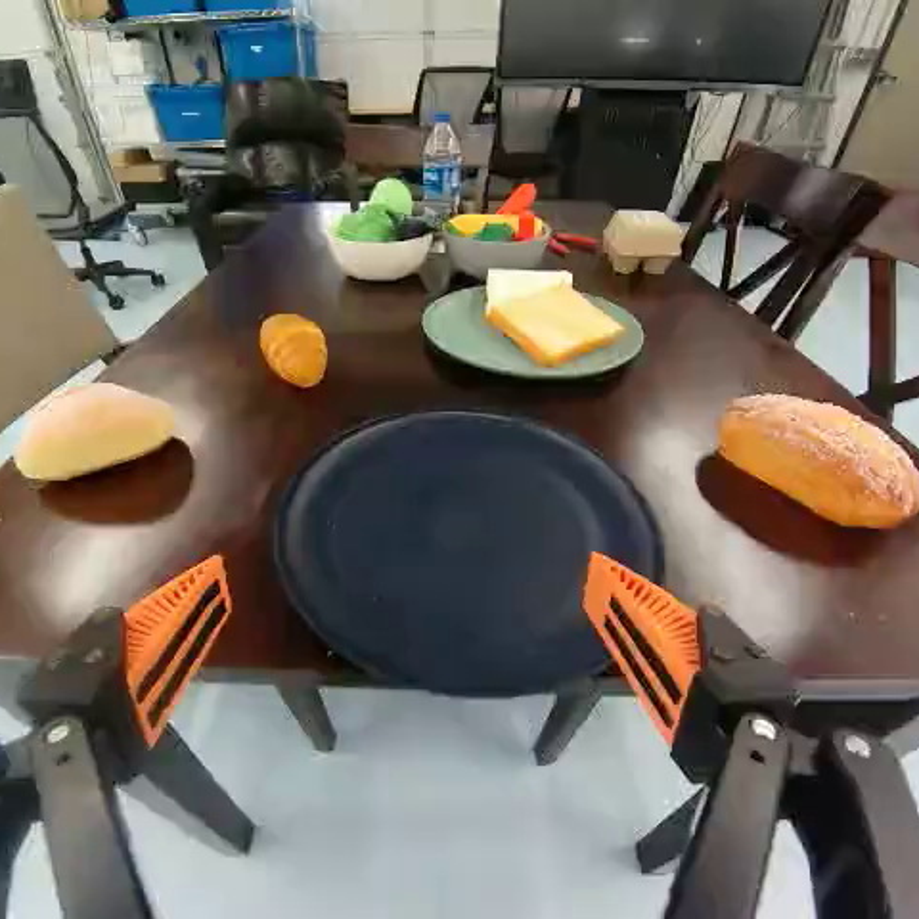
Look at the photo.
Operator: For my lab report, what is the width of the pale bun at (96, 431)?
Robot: Approximately 6.6 cm
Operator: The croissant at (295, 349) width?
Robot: Approximately 6.8 cm
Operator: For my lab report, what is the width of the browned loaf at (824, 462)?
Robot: Approximately 7.3 cm
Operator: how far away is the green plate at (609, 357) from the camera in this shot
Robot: Approximately 49.6 cm
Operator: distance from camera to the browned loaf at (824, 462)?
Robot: Approximately 31.2 cm
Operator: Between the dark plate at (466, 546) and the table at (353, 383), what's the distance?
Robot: Approximately 24.2 cm
